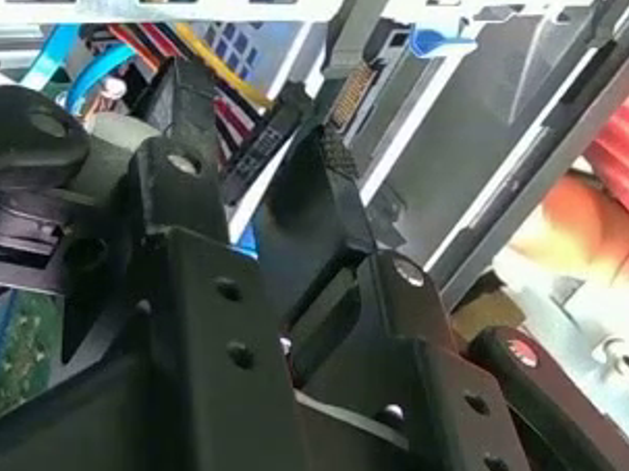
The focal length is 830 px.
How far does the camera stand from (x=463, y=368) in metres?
0.10

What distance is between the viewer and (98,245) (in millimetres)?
109

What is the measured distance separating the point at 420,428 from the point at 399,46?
0.13 m

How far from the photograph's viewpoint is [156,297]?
3.45 inches

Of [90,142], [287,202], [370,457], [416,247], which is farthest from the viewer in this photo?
[416,247]

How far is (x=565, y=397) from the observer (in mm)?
117

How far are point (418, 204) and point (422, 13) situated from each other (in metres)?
0.14

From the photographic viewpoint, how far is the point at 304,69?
21.1 cm

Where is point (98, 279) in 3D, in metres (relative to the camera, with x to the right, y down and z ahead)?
(-0.029, 0.006, 0.107)

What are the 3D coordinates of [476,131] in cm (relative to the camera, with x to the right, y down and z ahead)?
(5.3, -3.5, 28.4)

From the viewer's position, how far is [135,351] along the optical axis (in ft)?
0.28

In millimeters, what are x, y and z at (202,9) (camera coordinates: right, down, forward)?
(-19, -38, 136)

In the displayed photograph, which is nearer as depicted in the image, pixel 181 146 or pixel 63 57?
pixel 181 146

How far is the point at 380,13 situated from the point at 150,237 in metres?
0.09

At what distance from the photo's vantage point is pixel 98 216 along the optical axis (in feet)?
0.35

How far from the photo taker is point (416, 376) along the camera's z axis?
0.328ft

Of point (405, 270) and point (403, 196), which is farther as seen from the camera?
point (403, 196)

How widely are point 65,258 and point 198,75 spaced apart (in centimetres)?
5.4

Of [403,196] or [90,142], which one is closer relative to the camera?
[90,142]

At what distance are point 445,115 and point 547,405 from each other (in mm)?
197

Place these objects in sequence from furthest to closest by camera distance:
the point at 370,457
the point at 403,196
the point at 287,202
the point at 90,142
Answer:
the point at 403,196
the point at 287,202
the point at 90,142
the point at 370,457

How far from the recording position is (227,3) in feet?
0.45

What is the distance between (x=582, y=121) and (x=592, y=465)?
0.16 meters
